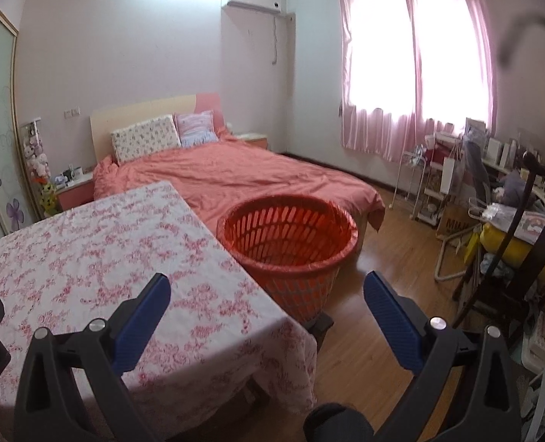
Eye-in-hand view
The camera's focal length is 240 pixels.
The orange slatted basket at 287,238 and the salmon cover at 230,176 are 97 cm apart.
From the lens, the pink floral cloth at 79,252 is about 35 cm away.
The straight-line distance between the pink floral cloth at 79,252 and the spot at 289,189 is 105 cm.
